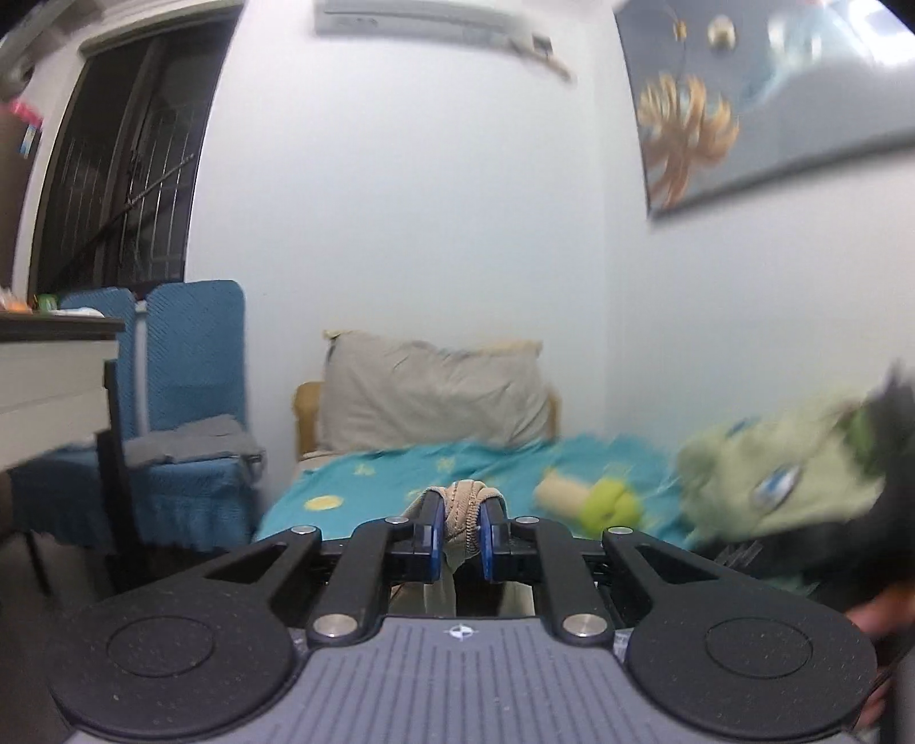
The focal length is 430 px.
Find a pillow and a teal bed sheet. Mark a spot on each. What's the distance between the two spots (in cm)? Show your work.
Pillow: pixel (389, 394), depth ≈ 115.3 cm
Teal bed sheet: pixel (376, 484), depth ≈ 87.2 cm
Gap across the image ≈ 19.4 cm
Depth gap = 115.3 - 87.2 = 28.1 cm
Total distance = √(gap across the image² + depth gap²) = √(19.4² + 28.1²) = 34.1 cm
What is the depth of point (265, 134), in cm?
118.4
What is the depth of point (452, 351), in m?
1.319
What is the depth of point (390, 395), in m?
1.154
